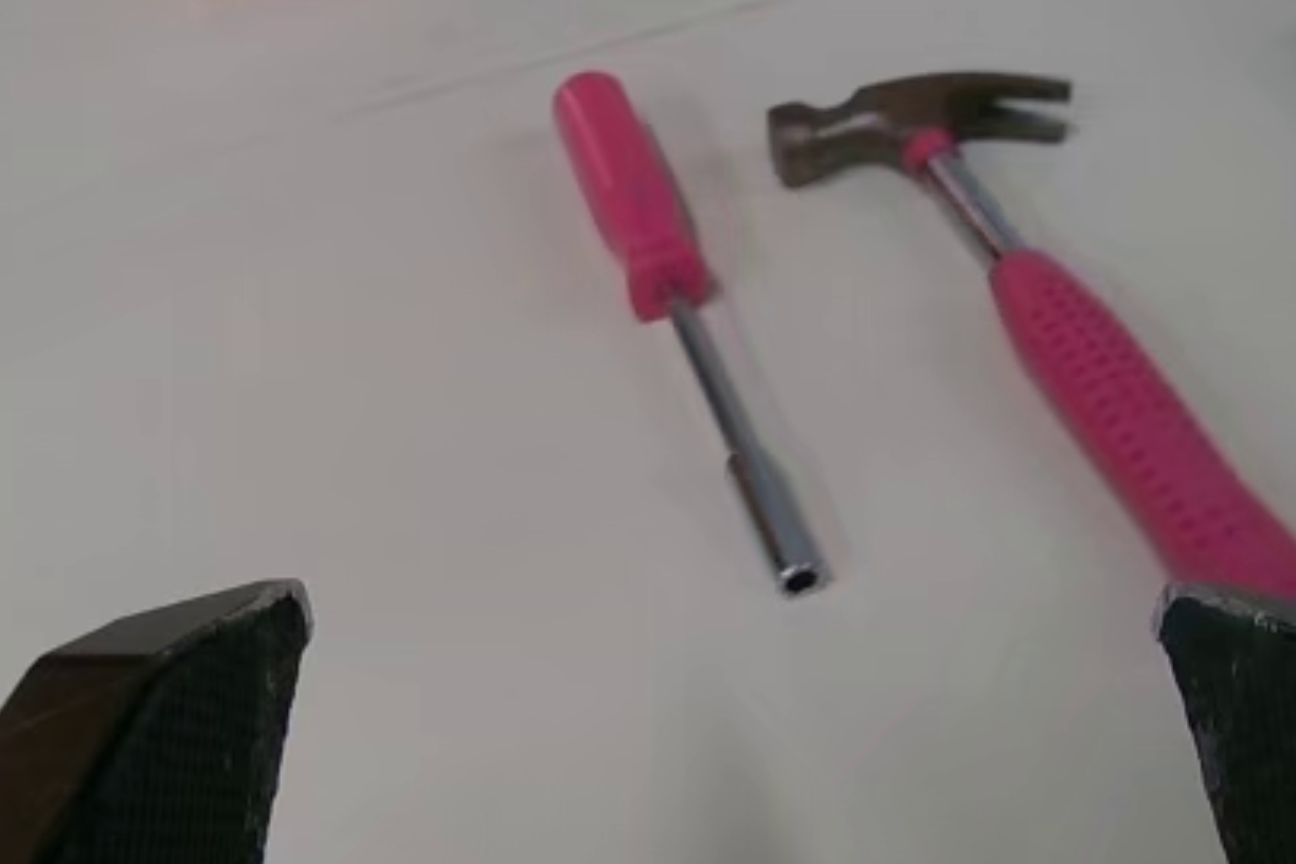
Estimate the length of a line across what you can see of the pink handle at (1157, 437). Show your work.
Actual size ≈ 1.8 cm
Edges: (1108, 479), (1189, 412)
Apparent size = √((1189 - 1108)² + (479 - 412)²) = 105 px
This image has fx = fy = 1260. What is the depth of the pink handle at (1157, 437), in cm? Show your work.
Depth = focal length × actual size / apparent size = 1260 × 1.8 / 105 = 21.6 cm
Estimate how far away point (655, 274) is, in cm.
27.5
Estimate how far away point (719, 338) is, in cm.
26.9
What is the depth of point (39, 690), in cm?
7.1
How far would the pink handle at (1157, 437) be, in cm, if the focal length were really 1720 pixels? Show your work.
Depth = focal length × actual size / apparent size = 1720 × 1.8 / 105 = 29.5 cm
